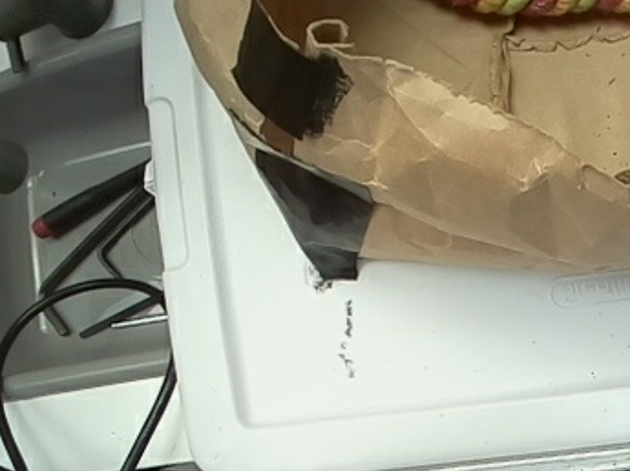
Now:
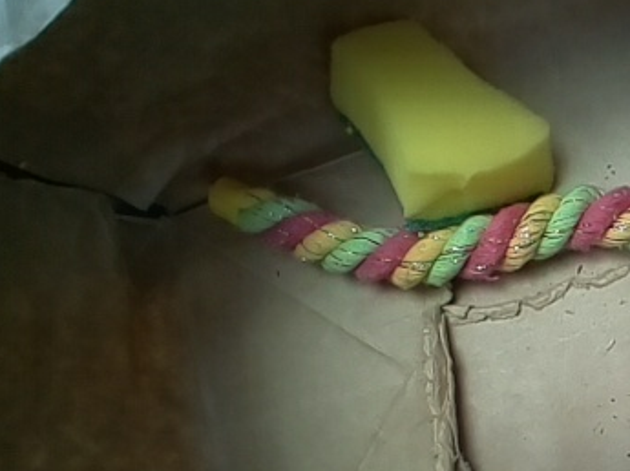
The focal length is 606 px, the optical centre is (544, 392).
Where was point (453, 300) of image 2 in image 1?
[513, 32]
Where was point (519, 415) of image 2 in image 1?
[546, 115]
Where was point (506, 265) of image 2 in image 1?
[556, 8]
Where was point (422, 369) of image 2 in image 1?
[489, 68]
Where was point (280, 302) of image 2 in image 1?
[385, 16]
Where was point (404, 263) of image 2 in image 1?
out of view
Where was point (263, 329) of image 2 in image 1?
[370, 32]
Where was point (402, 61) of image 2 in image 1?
out of view
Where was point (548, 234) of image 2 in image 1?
out of view
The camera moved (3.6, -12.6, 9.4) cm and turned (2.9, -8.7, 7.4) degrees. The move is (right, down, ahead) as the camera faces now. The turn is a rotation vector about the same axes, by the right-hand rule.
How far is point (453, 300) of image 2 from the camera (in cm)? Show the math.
Same point in image 1: (513, 32)
Lens distortion: too large to triangulate
Depth by eye ≈ 19.6 cm
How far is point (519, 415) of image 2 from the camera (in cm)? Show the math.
Same point in image 1: (546, 115)
Lens distortion: small
Corrected for the turn = (546, 115) rotated by (-2.9, 8.7, -7.4) degrees = (604, 145)
Shift in y = 145 - 415 = -270 px
Pixels from centre = 145 - 392 = -247 px
Depth = (focal length * move down - pixels from centre * move ahead) / shift = (606 * (-12.6) - (-247) * 9.4) / (-270) = (-7635.6 - (-2321.8)) / (-270) = -5313.8 / (-270) = 19.7 cm
